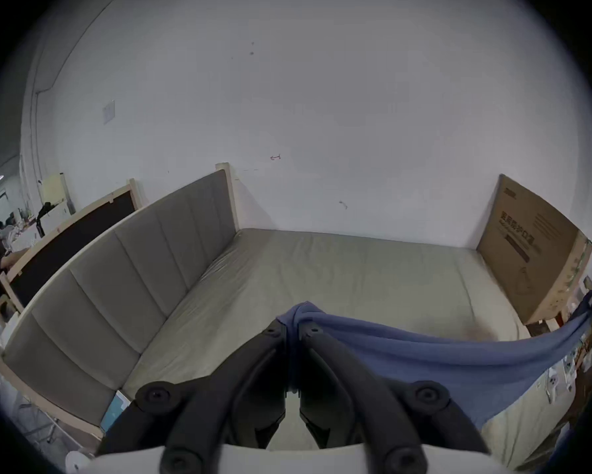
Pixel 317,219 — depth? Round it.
~38 inches
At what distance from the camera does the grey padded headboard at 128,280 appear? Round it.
~15 inches
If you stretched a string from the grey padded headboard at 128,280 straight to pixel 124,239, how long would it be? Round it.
~4 inches
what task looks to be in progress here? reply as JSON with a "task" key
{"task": "handling a blue cloth over a bed"}
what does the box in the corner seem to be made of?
It looks like brown cardboard.
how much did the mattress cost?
can't tell from a photo
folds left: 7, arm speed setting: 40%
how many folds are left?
7 folds
